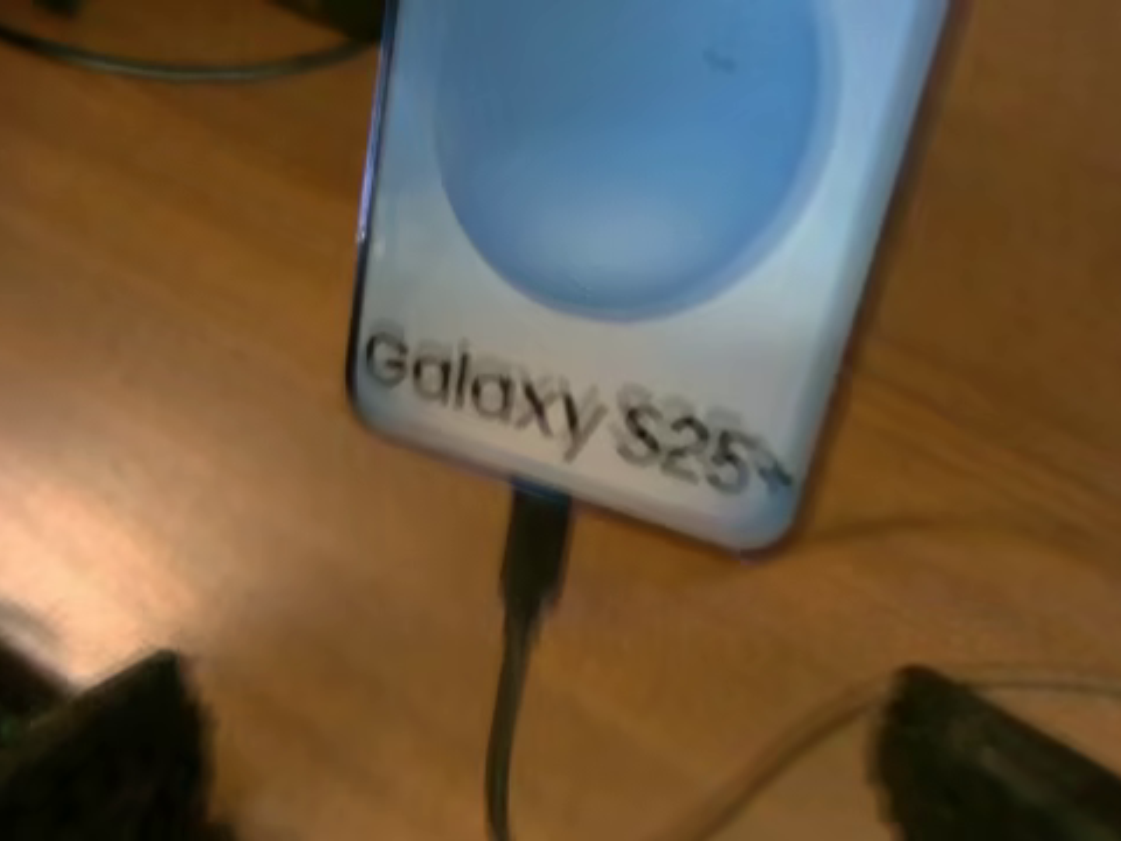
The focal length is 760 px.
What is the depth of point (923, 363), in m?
0.349
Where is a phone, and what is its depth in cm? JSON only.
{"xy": [634, 160], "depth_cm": 10.2}
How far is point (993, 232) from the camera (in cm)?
35.7
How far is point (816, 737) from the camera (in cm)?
32.3
